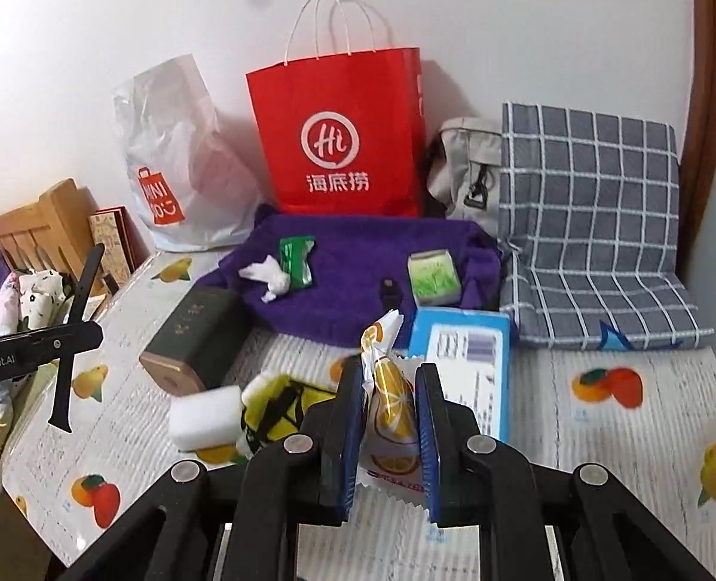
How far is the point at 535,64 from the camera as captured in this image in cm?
43.6

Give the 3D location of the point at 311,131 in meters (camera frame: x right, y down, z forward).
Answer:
(-0.068, -0.221, 0.479)

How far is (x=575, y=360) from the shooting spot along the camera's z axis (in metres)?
0.331

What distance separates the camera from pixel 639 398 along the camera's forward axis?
27.6 centimetres

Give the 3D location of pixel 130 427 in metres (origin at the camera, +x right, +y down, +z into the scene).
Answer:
(-0.263, 0.156, 0.342)

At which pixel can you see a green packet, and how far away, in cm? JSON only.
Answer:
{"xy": [296, 262], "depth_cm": 51.6}

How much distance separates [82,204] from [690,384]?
134.3 cm

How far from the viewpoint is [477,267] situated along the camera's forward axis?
1.351 feet

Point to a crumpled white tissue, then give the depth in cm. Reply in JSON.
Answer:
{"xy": [269, 276], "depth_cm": 48.3}

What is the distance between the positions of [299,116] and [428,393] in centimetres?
47.0

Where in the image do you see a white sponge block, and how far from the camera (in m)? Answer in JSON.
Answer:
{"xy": [202, 417], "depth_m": 0.308}

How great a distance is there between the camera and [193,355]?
1.111ft

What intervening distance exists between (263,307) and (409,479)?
0.340 m

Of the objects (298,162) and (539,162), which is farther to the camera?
(298,162)

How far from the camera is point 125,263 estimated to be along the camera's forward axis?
87.2 centimetres

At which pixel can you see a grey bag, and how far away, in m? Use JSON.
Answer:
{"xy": [466, 166], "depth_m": 0.476}

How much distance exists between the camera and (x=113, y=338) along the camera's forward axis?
46.4 centimetres

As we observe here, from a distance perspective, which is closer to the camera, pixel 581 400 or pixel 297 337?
pixel 581 400

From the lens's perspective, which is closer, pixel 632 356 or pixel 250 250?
pixel 632 356

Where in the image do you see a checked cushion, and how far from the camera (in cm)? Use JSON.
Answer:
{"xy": [591, 214], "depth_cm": 38.6}

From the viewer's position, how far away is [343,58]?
1.325ft

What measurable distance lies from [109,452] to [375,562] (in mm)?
307
